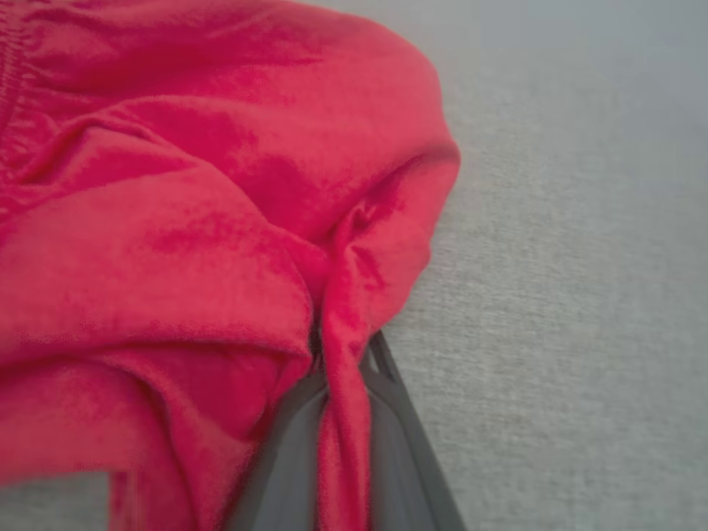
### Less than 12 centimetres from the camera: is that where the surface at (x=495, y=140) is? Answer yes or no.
no

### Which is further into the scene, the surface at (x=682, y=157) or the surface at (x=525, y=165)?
surface at (x=682, y=157)

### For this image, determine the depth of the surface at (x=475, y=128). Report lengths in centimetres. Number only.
16.1

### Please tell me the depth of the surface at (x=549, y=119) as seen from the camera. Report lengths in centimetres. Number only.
17.7

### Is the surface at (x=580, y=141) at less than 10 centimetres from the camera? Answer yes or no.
no

